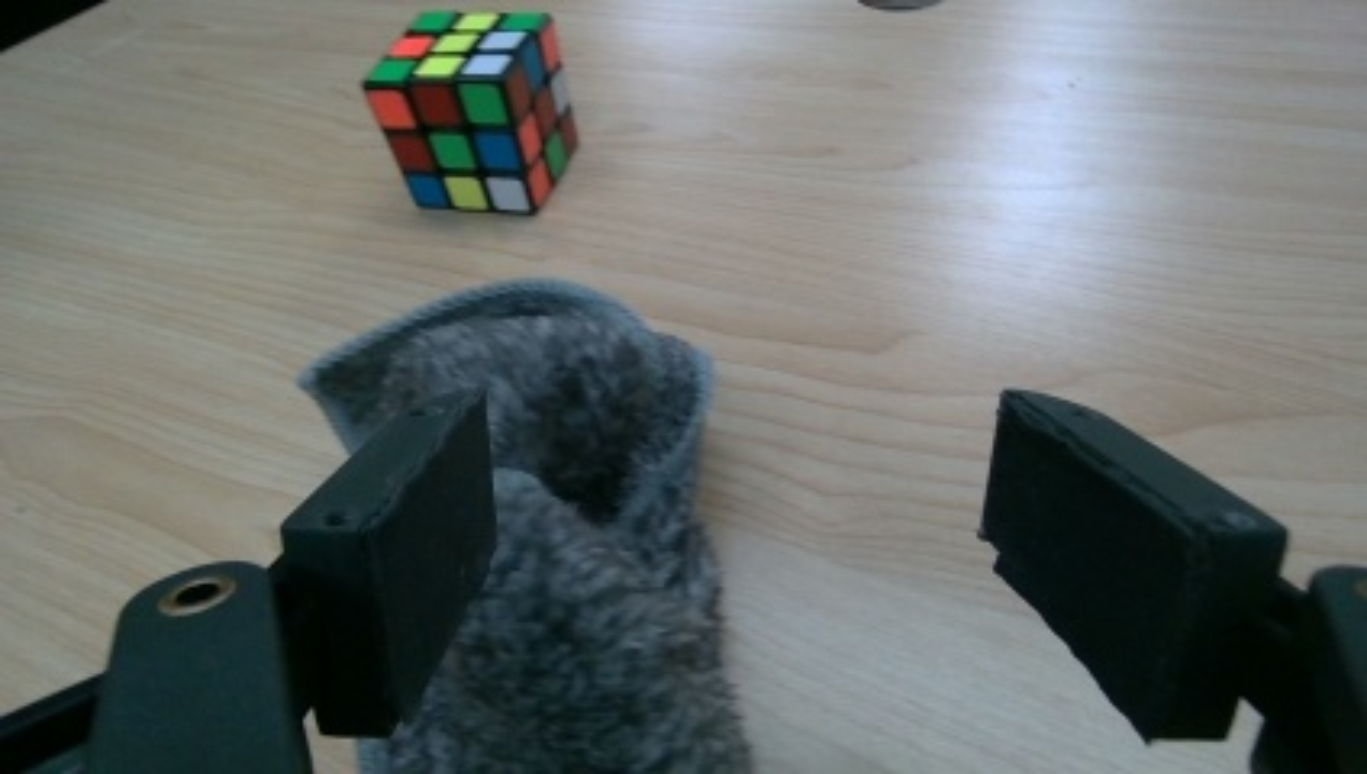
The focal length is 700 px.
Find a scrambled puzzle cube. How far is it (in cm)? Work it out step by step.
Position in the image: (469, 95)
Endpoints: (372, 112), (569, 112)
Size in pixels = 569 − 372 = 197 px
Real size ≈ 7.6 cm
Depth = focal length × real size / size in pixels = 700 × 7.6 / 197 = 27.0 cm
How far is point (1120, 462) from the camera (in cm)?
7.3
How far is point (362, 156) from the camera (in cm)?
32.9
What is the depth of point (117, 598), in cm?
18.9
